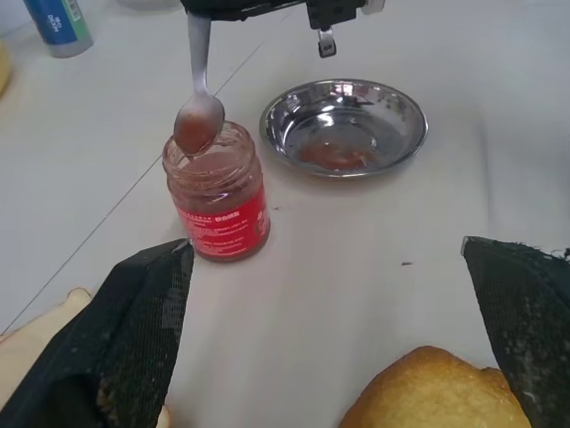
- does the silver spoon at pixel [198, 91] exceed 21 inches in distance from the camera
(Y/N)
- N.
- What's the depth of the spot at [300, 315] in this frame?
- 9.1 inches.
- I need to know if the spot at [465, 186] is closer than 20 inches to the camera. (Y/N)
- Y.
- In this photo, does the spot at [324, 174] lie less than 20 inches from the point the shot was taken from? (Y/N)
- Y.
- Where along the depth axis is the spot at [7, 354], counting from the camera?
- 8.1 inches.
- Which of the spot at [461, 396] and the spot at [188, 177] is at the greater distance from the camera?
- The spot at [188, 177].
